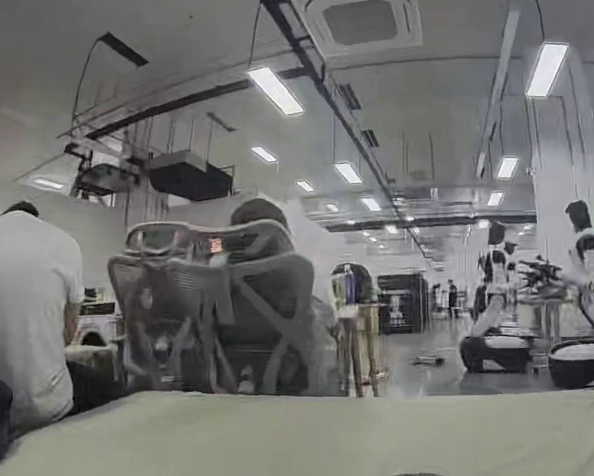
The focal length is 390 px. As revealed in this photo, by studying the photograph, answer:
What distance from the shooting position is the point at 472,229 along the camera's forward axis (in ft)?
23.204

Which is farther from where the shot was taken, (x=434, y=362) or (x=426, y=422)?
(x=434, y=362)

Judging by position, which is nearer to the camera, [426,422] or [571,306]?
[426,422]

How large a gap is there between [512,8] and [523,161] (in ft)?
11.483

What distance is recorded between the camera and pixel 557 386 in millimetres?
2403

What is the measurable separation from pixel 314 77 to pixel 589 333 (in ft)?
14.005

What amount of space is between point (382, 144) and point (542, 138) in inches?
144.13

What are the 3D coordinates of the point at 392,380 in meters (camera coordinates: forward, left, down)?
(3.471, -0.896, 1.376)

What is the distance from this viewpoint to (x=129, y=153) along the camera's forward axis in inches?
299.09

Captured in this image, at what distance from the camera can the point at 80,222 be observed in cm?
701.6

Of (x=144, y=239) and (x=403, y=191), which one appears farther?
(x=403, y=191)

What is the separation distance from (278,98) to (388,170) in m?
4.148

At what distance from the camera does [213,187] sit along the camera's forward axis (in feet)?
25.000

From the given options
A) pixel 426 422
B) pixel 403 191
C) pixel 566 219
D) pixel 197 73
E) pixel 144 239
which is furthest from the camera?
pixel 403 191

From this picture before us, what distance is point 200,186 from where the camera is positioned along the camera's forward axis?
7.508m

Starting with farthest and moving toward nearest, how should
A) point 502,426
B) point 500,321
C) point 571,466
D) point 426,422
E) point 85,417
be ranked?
point 500,321 → point 85,417 → point 426,422 → point 502,426 → point 571,466

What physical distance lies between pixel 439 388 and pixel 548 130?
4.830m

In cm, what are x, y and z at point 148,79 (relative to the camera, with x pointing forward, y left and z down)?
(693.9, 295.4, -304.8)

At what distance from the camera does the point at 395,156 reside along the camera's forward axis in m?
8.244

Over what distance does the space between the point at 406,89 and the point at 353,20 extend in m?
4.125

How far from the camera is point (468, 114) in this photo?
7072 mm

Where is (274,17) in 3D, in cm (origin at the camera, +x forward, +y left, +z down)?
(359.7, 35.1, -219.9)

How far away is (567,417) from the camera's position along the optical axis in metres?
0.596
